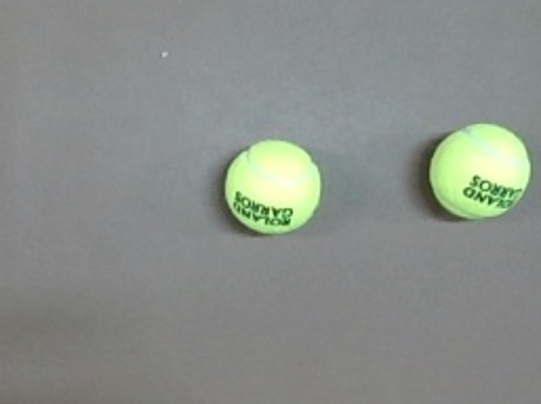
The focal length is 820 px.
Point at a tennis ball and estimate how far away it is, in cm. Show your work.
Pixel: (274, 175)
Opposite edges: (226, 186), (321, 186)
Size in pixels = 321 − 226 = 95 px
True size ≈ 6.7 cm
Depth = focal length × true size ÷ size in pixels = 820 × 6.7 ÷ 95 = 57.8 cm
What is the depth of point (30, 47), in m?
0.612
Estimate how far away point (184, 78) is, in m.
0.617
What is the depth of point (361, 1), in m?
0.614
